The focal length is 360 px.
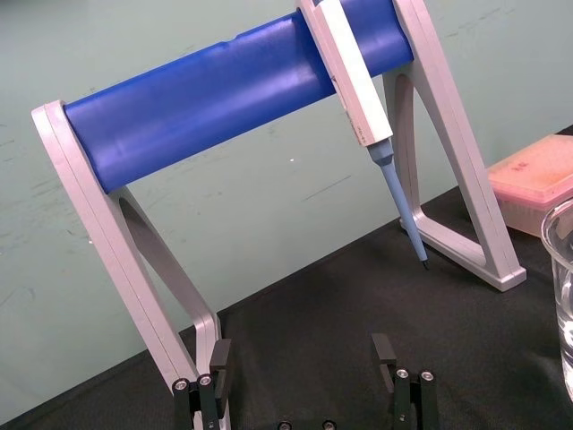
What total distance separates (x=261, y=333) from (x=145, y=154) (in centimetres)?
21.1

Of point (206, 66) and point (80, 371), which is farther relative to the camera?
point (80, 371)

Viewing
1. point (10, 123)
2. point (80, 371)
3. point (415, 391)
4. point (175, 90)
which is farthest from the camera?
point (80, 371)

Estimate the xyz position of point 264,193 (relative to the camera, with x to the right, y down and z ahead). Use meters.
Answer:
(-0.048, -0.040, 0.680)

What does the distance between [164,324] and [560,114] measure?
0.972 metres

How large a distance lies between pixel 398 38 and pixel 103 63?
488 millimetres

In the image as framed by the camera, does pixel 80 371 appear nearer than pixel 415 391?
No

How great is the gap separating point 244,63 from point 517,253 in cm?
28.0

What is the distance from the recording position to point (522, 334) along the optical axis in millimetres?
246

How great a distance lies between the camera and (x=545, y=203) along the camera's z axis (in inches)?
10.90

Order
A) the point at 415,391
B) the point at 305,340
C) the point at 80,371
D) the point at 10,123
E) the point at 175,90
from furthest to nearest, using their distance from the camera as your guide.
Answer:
1. the point at 80,371
2. the point at 10,123
3. the point at 305,340
4. the point at 175,90
5. the point at 415,391

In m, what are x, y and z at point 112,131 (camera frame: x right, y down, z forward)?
(-0.131, -0.062, 0.261)

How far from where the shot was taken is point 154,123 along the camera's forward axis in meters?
0.263

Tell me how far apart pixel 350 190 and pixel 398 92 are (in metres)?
0.404

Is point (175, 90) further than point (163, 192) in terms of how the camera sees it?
No

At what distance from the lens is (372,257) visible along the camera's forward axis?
0.396 metres

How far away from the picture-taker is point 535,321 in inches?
9.89

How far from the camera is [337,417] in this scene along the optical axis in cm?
25.3

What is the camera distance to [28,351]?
0.676 m

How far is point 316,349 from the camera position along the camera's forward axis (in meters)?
0.317

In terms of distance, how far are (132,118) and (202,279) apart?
489 mm

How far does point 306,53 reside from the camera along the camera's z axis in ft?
0.872

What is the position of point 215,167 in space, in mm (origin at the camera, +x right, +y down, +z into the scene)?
(-134, -85, 640)
